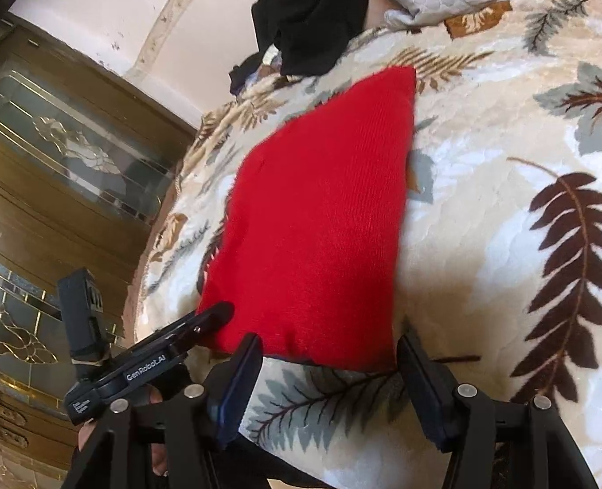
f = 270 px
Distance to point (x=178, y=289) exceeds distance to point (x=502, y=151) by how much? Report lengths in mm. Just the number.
240

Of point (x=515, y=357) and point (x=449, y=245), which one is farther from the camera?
point (x=449, y=245)

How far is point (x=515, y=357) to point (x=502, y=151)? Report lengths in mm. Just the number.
142

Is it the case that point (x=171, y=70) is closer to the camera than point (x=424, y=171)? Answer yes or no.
no

